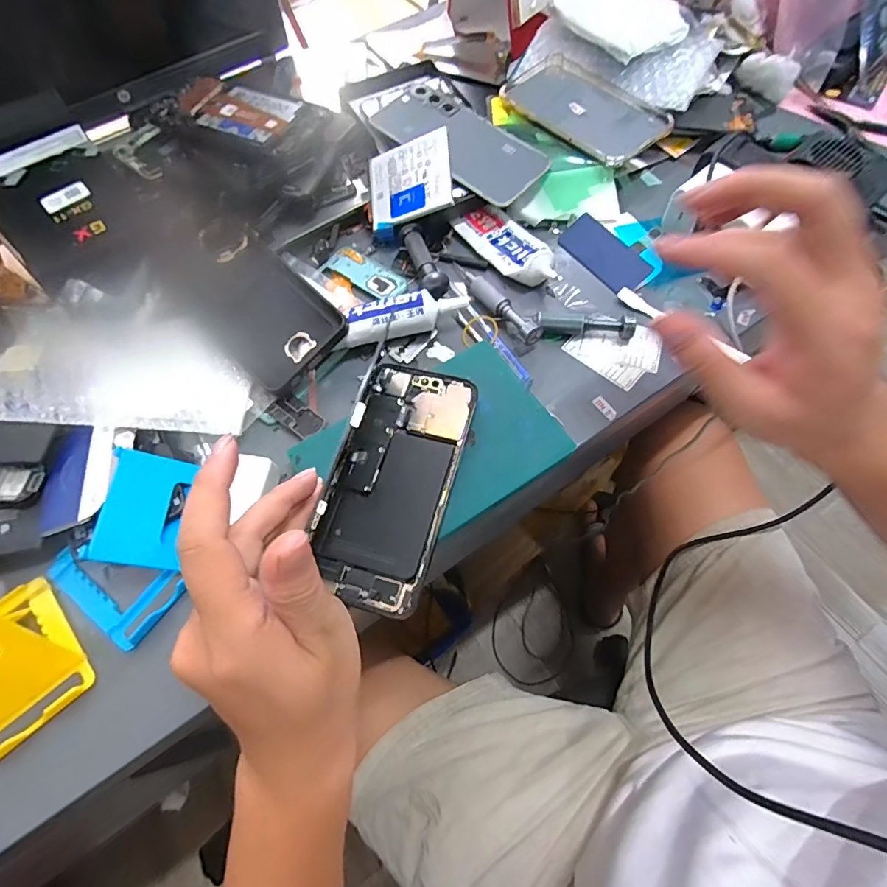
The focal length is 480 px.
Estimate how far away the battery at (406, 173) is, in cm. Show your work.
Edge pixels: (445, 126), (375, 233)
Physical size ≈ 10.5 cm
Size in pixels = √((445 - 375)² + (233 - 126)²) = 128 px
Depth = focal length × physical size / size in pixels = 480 × 10.5 / 128 = 39.4 cm
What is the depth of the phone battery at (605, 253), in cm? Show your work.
Edge pixels: (571, 224), (641, 286)
Physical size ≈ 7.7 cm
Size in pixels = √((641 - 571)² + (286 - 224)²) = 94 px
Depth = focal length × physical size / size in pixels = 480 × 7.7 / 94 = 39.3 cm
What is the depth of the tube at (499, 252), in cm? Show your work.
Edge pixels: (464, 215), (554, 278)
Physical size ≈ 9.1 cm
Size in pixels = √((554 - 464)² + (278 - 215)²) = 110 px
Depth = focal length × physical size / size in pixels = 480 × 9.1 / 110 = 39.7 cm
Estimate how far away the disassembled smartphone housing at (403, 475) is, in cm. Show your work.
Edge pixels: (423, 369), (352, 607)
Physical size ≈ 15.8 cm
Size in pixels = √((423 - 352)² + (607 - 369)²) = 248 px
Depth = focal length × physical size / size in pixels = 480 × 15.8 / 248 = 30.6 cm
